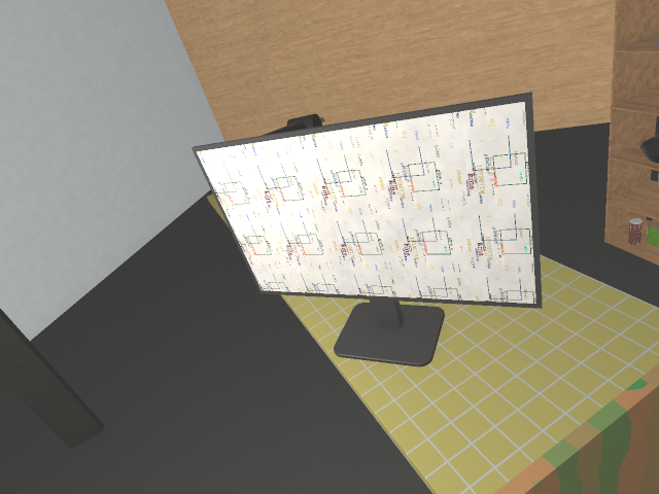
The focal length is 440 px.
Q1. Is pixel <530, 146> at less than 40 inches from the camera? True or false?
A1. true

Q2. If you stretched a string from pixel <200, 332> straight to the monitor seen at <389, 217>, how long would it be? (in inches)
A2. It's about 85.8 inches.

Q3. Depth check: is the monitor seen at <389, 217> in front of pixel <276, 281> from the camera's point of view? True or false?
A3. true

